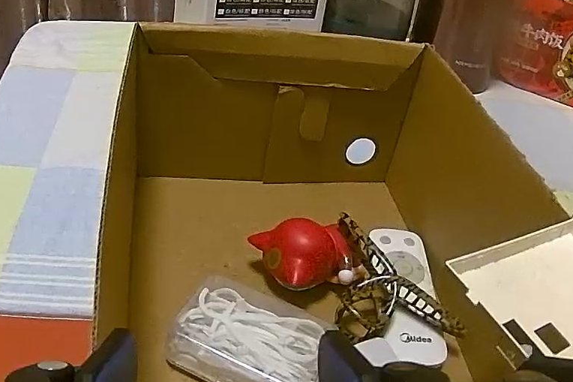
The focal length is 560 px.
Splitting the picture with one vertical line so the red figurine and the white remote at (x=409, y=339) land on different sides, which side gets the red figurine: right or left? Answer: left
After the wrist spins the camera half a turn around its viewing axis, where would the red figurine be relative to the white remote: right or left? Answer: right
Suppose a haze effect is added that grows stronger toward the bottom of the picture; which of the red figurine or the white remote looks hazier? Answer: the white remote
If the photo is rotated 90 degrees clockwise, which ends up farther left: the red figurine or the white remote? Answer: the white remote
